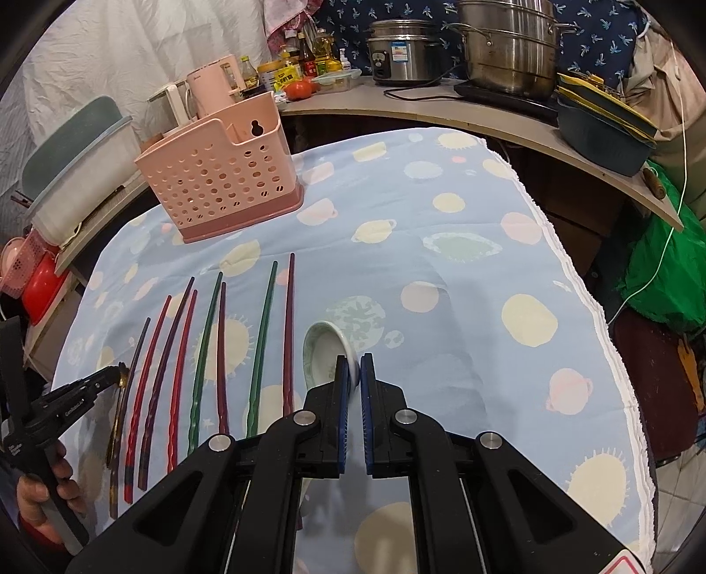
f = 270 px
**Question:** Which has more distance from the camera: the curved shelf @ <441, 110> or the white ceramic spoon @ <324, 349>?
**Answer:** The curved shelf.

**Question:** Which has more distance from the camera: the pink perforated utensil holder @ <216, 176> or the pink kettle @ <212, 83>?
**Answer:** The pink kettle.

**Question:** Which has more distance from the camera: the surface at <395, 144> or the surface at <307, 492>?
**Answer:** The surface at <395, 144>.

